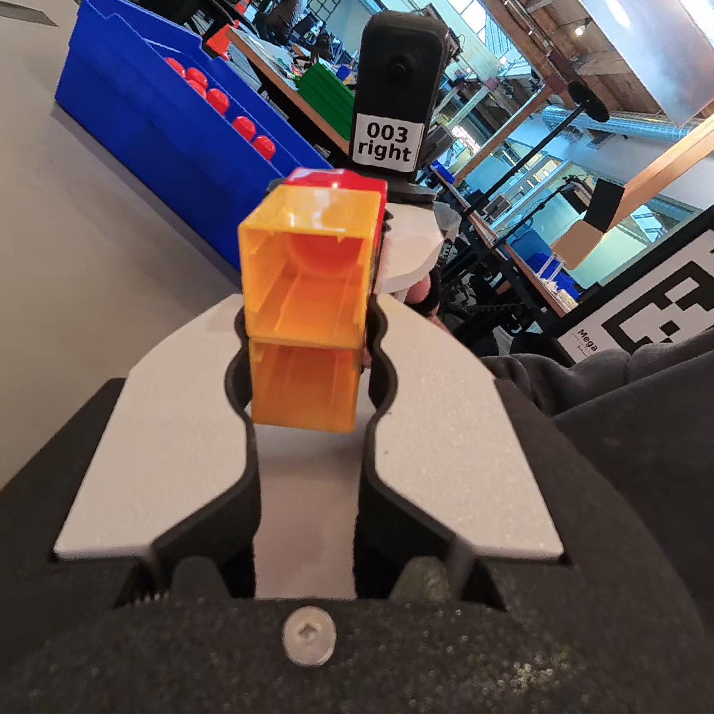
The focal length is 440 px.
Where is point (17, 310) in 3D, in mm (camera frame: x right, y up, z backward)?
(-186, 26, -219)

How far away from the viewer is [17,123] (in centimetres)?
30.9

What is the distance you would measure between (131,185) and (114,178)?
0.051ft

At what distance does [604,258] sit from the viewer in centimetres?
484.5

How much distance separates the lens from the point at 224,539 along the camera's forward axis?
0.234 feet

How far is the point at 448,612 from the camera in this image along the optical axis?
5.4 centimetres

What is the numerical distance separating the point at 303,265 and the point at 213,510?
0.233 ft

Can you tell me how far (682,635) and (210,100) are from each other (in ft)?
1.896

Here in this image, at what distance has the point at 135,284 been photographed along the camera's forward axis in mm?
301

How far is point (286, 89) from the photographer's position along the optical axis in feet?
5.003

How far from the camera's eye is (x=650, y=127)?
4781mm

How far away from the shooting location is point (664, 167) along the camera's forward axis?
3.677 metres

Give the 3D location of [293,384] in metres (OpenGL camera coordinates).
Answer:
(-0.019, -0.007, -0.126)

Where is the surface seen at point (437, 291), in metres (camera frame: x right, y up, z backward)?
(0.049, 0.044, -0.285)

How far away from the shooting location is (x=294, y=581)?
25.1 centimetres

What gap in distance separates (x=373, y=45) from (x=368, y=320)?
18.0 cm
